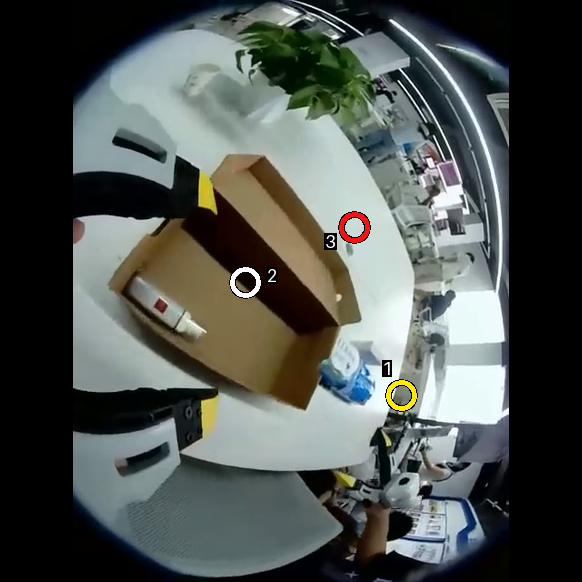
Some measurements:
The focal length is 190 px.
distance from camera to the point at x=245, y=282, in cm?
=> About 29.6 cm from the camera.
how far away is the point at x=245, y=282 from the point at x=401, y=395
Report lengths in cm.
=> 267.8 cm or so.
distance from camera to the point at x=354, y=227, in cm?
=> I'd estimate 56.4 cm.
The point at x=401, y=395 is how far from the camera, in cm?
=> The camera is 210.3 cm from the point at x=401, y=395.
